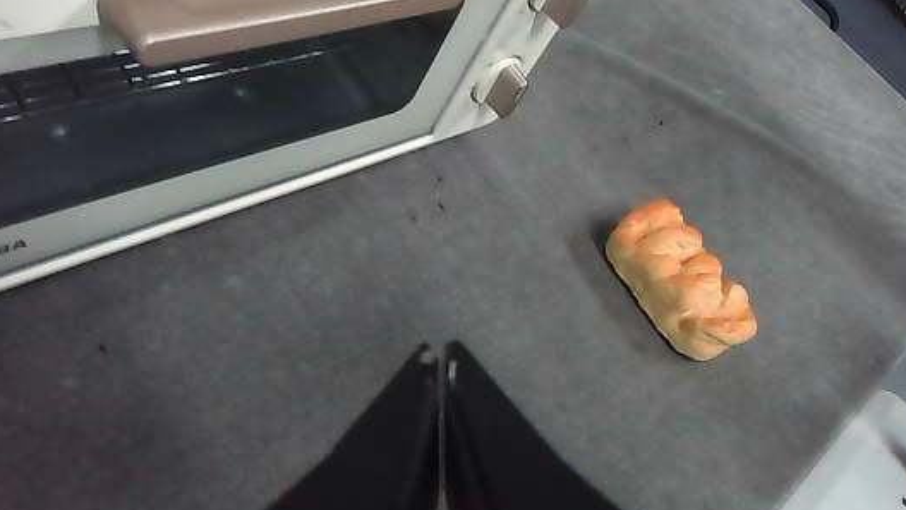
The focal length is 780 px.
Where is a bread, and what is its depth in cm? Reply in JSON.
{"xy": [680, 279], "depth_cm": 48.8}
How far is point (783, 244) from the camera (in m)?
0.617
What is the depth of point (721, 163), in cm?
65.0
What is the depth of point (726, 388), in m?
0.501
